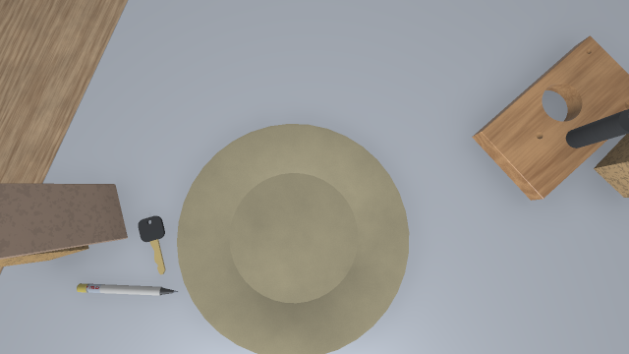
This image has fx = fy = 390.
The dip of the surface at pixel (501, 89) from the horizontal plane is 0 deg.
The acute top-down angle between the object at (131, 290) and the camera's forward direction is 88 deg.
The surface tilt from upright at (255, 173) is 68 deg.
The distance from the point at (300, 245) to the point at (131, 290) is 15.2 cm.
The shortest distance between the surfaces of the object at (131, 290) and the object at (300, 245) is 1.5 cm.
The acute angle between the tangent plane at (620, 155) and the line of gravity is 0 deg.
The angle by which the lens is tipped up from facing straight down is 7 deg.
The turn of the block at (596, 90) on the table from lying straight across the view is 41 deg.
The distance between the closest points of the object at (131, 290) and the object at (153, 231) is 1.0 cm.
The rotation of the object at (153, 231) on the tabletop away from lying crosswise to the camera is 74 deg.
